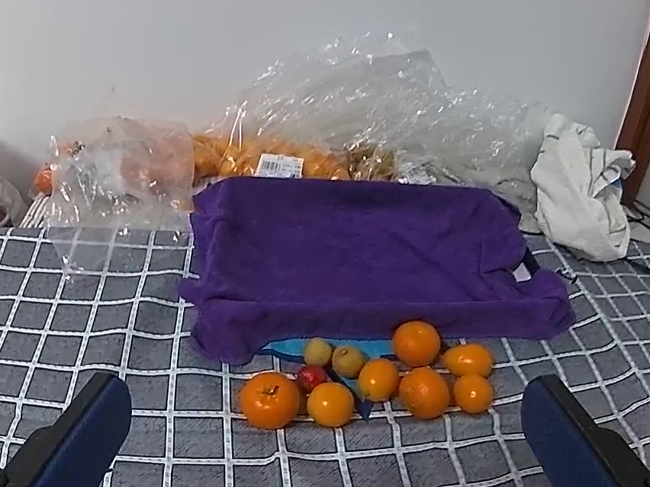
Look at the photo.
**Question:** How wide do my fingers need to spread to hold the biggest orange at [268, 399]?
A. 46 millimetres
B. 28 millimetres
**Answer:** A. 46 millimetres

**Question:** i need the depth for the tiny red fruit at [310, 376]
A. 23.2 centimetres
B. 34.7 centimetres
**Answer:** B. 34.7 centimetres

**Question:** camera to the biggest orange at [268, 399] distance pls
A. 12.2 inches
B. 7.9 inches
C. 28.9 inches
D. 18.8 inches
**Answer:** A. 12.2 inches

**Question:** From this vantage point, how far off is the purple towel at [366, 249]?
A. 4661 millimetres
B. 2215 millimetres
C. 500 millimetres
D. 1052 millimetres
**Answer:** C. 500 millimetres

